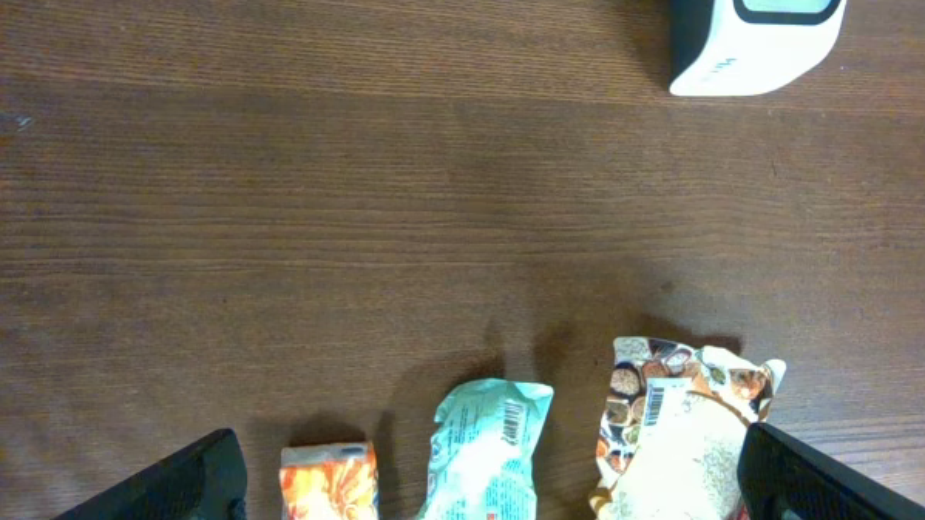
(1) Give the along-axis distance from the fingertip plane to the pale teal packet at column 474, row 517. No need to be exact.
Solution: Roughly 13 centimetres ahead of the tips.
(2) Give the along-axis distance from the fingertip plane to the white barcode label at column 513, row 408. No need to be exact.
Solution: Roughly 16 centimetres ahead of the tips.
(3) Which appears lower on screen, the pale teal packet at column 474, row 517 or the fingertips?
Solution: The pale teal packet at column 474, row 517 is lower in the image.
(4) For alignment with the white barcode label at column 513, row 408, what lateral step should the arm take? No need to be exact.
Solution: Probably 1 centimetre to the right.
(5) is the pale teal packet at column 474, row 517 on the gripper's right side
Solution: No
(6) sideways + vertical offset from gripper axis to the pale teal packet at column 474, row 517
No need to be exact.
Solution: The gripper should go 1 centimetre left and 18 centimetres down.
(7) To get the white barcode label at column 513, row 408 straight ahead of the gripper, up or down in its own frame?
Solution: Go down.
